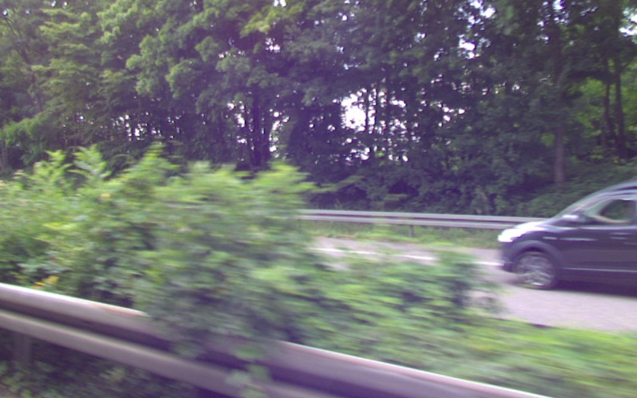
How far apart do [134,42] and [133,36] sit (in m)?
0.96

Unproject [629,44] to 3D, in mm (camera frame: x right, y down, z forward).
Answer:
(8365, -4044, 18601)

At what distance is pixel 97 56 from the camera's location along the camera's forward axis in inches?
1171

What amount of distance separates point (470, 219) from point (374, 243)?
555 inches

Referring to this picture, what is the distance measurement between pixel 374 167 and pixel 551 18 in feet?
23.7

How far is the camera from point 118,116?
1190 inches

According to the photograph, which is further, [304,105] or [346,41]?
[304,105]

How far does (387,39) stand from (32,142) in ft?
77.1

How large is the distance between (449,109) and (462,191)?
2.50m

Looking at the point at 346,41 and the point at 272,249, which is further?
the point at 346,41

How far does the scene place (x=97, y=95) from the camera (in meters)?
29.6

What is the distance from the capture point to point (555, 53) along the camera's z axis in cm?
1993

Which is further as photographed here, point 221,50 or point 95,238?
point 221,50

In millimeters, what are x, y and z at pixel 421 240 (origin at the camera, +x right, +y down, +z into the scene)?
(585, 228, 3928)

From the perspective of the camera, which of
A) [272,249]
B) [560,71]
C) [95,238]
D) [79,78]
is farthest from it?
[79,78]

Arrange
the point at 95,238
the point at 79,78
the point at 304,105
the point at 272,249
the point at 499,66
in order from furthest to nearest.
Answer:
the point at 79,78
the point at 304,105
the point at 499,66
the point at 272,249
the point at 95,238

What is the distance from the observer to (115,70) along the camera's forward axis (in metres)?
30.6

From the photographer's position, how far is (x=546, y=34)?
1993cm

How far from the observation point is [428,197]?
71.2ft

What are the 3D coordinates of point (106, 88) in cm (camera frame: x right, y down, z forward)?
(-956, -482, 3011)

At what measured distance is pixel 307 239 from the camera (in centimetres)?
2034

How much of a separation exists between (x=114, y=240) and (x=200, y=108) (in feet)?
73.7

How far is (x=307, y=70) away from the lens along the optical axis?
24.4 m
